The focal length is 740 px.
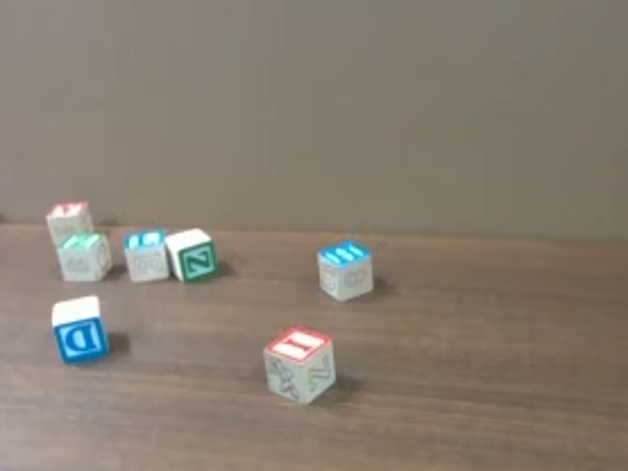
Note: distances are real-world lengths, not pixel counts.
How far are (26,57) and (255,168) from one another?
0.734 feet

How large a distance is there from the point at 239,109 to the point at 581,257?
1.009 feet

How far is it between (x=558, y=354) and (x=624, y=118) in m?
0.21

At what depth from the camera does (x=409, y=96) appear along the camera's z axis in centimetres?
58.7

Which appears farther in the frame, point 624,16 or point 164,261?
point 164,261

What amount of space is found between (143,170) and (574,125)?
1.249 feet

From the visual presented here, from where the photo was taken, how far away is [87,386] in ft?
1.53

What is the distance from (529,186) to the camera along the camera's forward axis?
0.59 m

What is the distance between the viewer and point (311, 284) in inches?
22.27

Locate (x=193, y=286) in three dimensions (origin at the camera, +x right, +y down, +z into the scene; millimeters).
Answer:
(-92, 40, 581)

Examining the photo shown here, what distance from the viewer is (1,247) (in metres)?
0.69

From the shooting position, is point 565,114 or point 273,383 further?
point 565,114

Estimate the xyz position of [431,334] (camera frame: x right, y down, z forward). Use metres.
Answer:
(0.079, 0.065, 0.481)

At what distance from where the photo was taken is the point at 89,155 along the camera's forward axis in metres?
0.70

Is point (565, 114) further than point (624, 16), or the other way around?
point (565, 114)

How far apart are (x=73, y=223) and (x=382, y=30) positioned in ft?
1.04

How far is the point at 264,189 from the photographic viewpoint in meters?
0.66

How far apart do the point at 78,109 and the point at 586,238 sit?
45.8 cm

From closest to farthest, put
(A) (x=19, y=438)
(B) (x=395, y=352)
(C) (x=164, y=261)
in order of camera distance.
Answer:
(A) (x=19, y=438) → (B) (x=395, y=352) → (C) (x=164, y=261)

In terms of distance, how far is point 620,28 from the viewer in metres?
0.52

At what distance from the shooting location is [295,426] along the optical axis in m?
0.41

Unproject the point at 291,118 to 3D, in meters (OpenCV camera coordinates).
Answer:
(-0.017, -0.098, 0.626)

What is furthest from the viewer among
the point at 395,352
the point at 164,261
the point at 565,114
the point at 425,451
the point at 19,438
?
the point at 164,261
